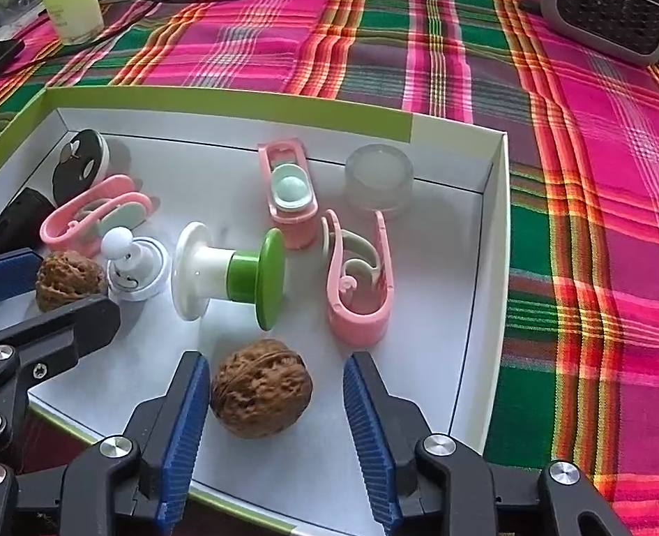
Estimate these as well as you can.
**Question:** quick check: the surface at (137, 511) or the surface at (413, 107) closer to cam?
A: the surface at (137, 511)
B: the surface at (413, 107)
**Answer:** A

**Question:** Estimate how far from the lens the surface at (340, 60) is.
A: 140 millimeters
B: 243 millimeters
**Answer:** B

**Question:** At what distance from the camera does the surface at (253, 179) appear?
A: 188 millimeters
B: 71 millimeters
C: 44 millimeters
D: 115 millimeters
**Answer:** A

**Question:** What's the spatial distance between the surface at (253, 179) and the surface at (340, 60)?
A: 66 millimeters
B: 39 millimeters
C: 112 millimeters
**Answer:** C

